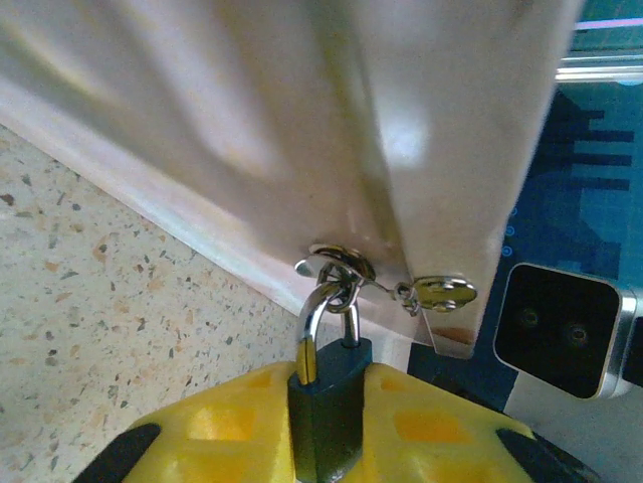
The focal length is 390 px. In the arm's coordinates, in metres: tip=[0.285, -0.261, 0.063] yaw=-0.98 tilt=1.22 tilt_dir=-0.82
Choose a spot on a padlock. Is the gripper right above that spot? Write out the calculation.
Padlock: at (327, 381)
Spot straight below the gripper: (153, 339)
Offset right in the picture ≈ -0.012 m, after correcting for the viewing angle (in raw pixels, the point is right of the landing spot)
Offset up in the picture ≈ 0.011 m, after correcting for the viewing angle (in raw pixels, the point is below the landing spot)
Picture right, in the arm's axes = (cos(yaw), sin(yaw)) = (cos(-0.98), sin(-0.98)) = (0.557, -0.830)
Picture up, in the arm's axes = (-sin(yaw), cos(yaw)) = (0.830, 0.557)
Move = offset right × picture right + offset up × picture up = -0.012 × (0.557, -0.830) + 0.011 × (0.830, 0.557) = (0.002, 0.016) m
Goal = tip + move = (0.285, -0.261) + (0.002, 0.016) = (0.287, -0.245) m
Length of the move = √(0.002² + 0.016²) = 0.016 m
Lined up (within 0.02 m)? 0.016 < 0.02, so yes
